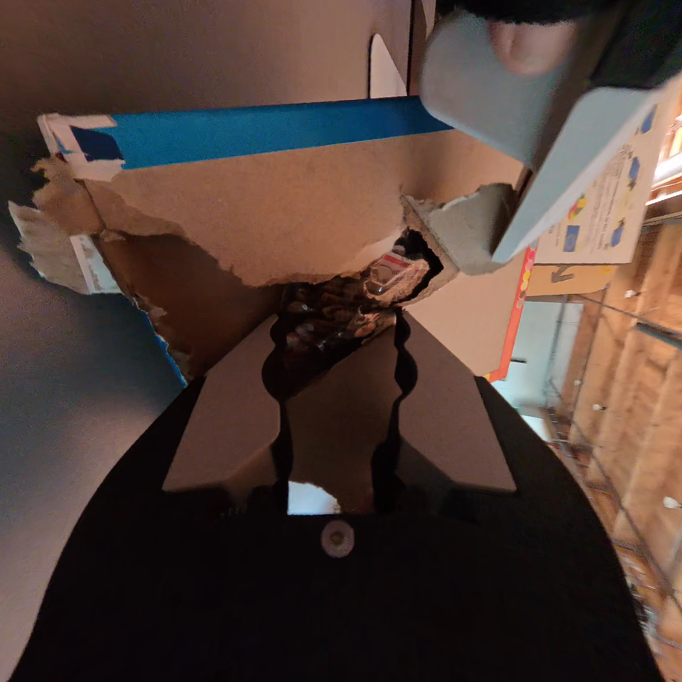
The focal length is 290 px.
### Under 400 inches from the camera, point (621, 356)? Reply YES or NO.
YES

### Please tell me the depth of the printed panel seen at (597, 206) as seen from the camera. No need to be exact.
14 inches

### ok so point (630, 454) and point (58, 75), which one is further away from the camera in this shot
Point (630, 454)

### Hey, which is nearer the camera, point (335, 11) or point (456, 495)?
Point (456, 495)

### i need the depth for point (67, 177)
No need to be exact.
3 inches

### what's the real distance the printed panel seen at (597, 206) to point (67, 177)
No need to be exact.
20 inches

